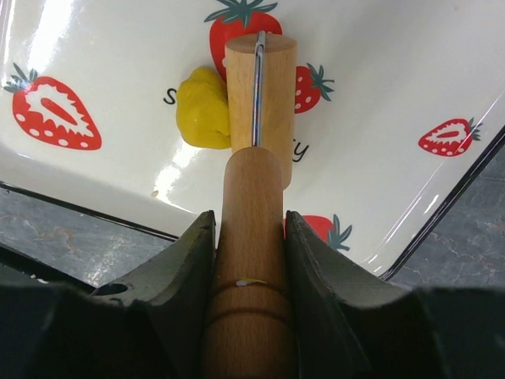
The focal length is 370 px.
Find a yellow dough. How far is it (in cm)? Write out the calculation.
Pixel: (202, 99)
Endpoints: (200, 68), (204, 147)
Apparent size = sqrt((204 - 200)^2 + (147 - 68)^2) = 79 px
Physical size: about 5.1 cm
Depth = focal length * physical size / apparent size = 370 * 5.1 / 79 = 23.9 cm
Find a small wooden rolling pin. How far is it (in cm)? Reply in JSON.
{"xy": [249, 336], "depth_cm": 9.5}
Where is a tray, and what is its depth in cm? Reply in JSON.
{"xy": [441, 47], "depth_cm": 24.1}
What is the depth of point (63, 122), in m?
0.247
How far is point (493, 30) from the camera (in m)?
0.237
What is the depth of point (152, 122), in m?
0.252
